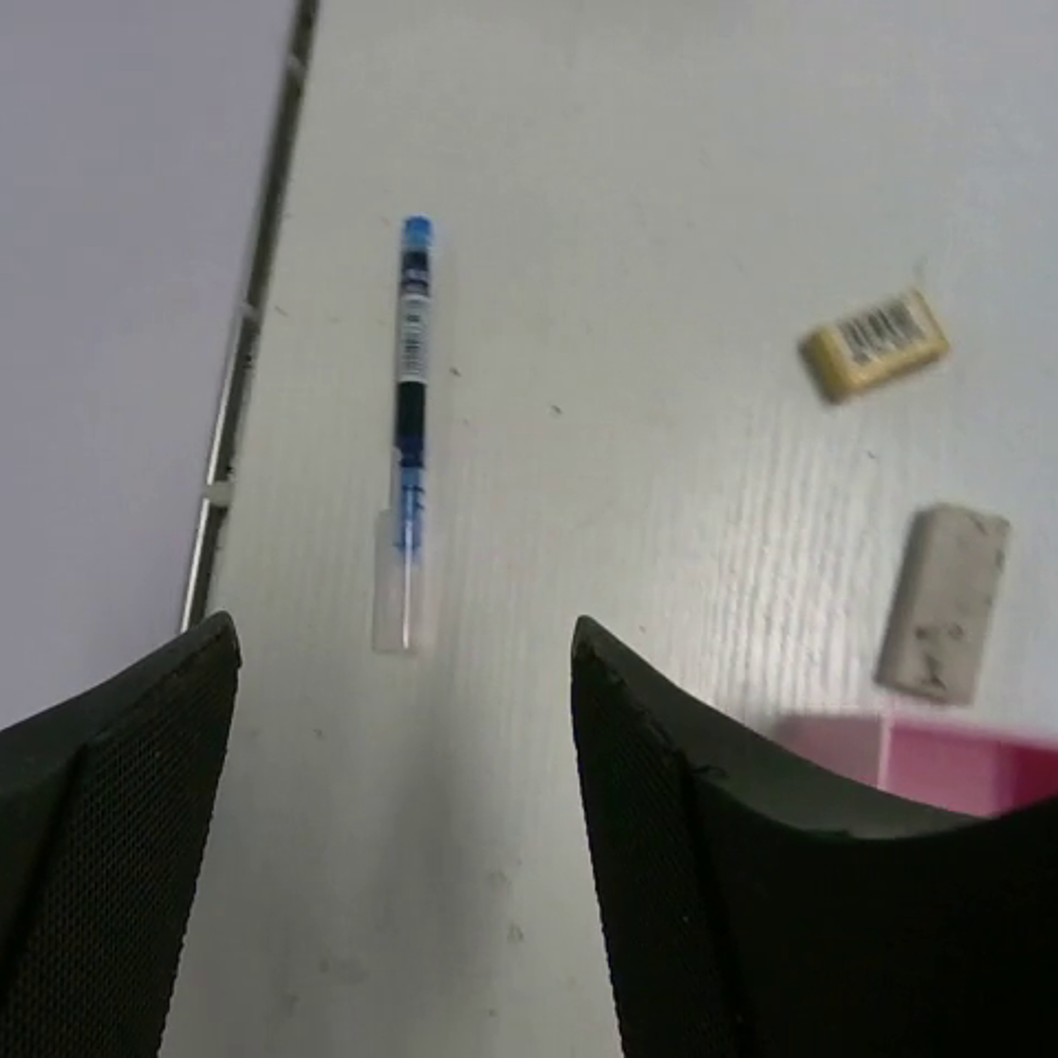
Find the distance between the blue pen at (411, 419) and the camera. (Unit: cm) About 27.2 cm.
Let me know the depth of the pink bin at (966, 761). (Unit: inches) About 9.3 in.
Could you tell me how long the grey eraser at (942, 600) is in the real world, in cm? About 5.5 cm.
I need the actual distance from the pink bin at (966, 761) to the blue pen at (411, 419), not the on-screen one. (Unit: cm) About 18.7 cm.
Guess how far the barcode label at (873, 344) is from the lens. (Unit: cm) About 25.1 cm.
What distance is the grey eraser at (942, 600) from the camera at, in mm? About 238 mm.
